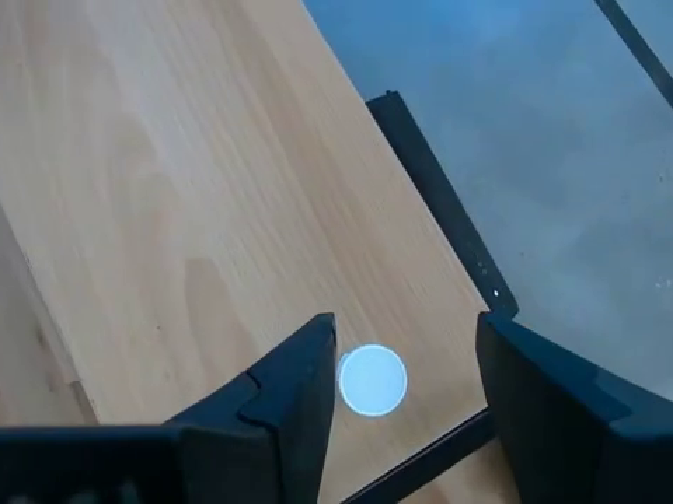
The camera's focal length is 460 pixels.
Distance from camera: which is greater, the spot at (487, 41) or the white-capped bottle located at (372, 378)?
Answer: The spot at (487, 41).
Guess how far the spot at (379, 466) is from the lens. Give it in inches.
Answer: 8.7 inches.
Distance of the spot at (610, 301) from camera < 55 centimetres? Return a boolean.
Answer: False
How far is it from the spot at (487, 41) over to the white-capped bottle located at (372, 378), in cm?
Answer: 149.2 centimetres.
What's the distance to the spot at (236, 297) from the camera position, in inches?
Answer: 9.3 inches.
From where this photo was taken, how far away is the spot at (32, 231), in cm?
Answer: 24.0 centimetres.
